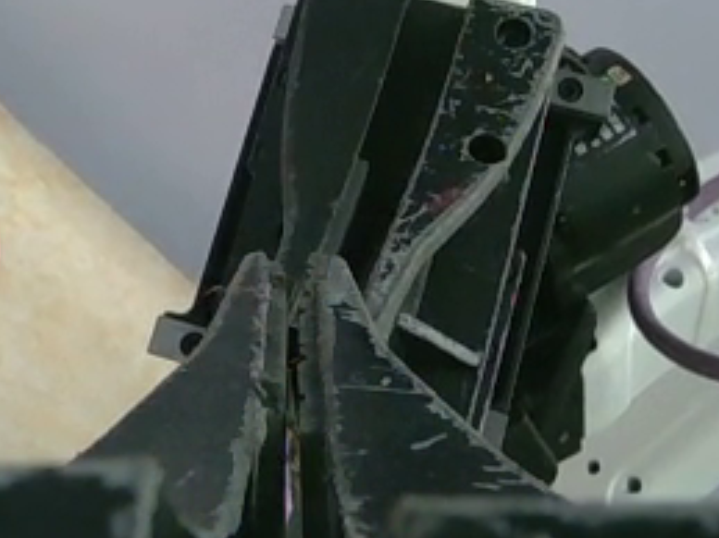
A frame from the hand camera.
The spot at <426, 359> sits 22.3cm from the camera.
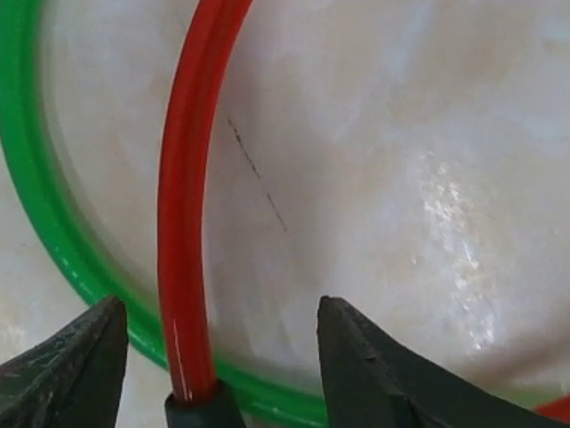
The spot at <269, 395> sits 18.2cm from the camera.
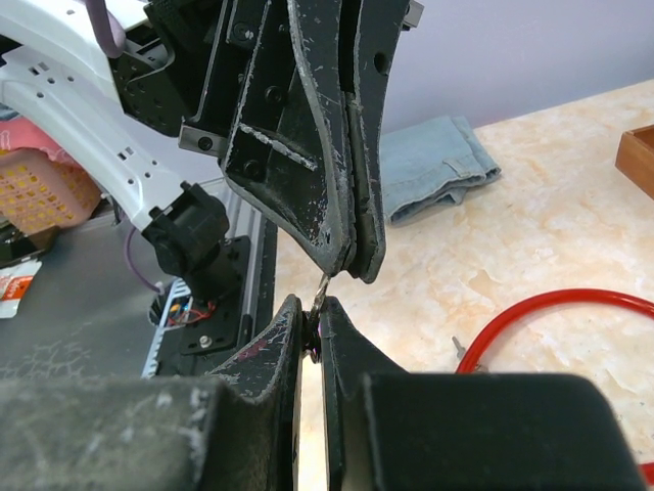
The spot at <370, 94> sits 13.9cm from the camera.
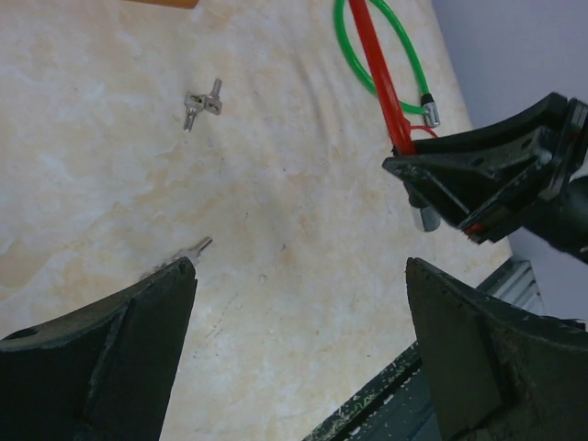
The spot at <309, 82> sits 45.9cm from the camera.
